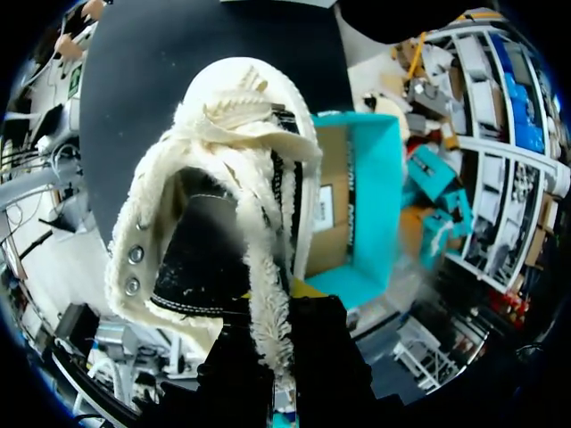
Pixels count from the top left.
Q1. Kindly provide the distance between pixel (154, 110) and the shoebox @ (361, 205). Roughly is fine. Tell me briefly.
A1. Straight line: 503 millimeters.

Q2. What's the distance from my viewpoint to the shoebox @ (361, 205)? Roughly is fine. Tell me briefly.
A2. Close to 420 millimeters.

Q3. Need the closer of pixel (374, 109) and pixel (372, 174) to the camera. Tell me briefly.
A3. Looks like pixel (372, 174).

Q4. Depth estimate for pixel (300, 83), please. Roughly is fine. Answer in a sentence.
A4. The camera is 342 millimeters from pixel (300, 83).

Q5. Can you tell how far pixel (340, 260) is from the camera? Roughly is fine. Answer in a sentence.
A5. I'd say 512 millimeters.

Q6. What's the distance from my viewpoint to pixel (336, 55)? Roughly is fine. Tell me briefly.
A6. Around 338 millimeters.

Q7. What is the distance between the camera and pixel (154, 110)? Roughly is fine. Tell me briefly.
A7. Maybe 269 millimeters.

